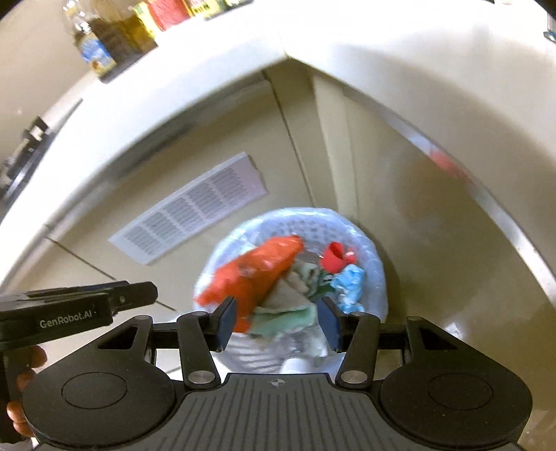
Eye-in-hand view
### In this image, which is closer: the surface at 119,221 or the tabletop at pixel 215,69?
The tabletop at pixel 215,69.

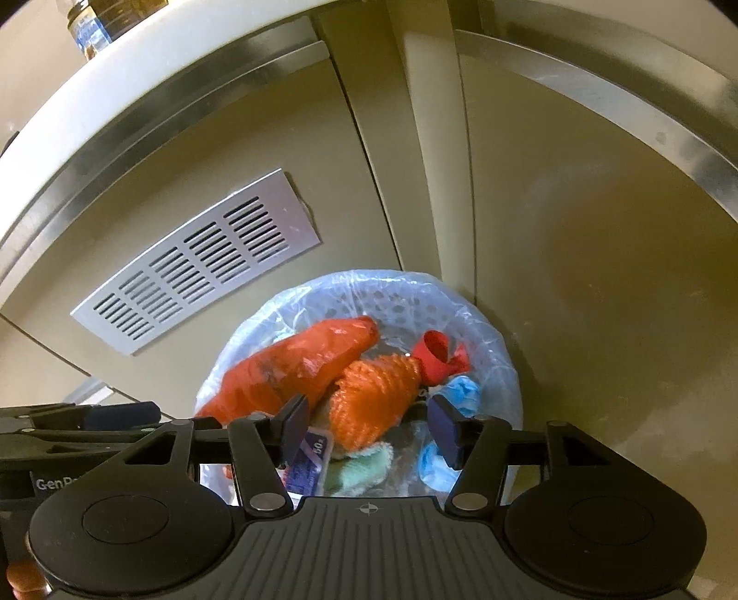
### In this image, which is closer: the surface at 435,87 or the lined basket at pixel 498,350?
The surface at 435,87.

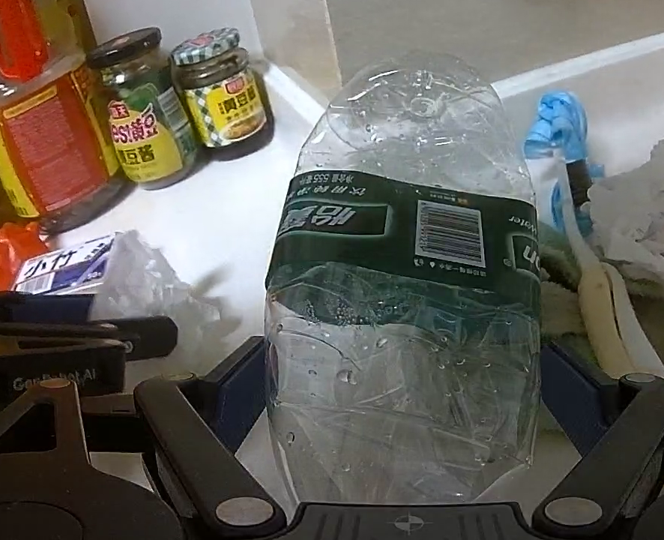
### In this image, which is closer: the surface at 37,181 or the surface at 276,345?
The surface at 276,345.

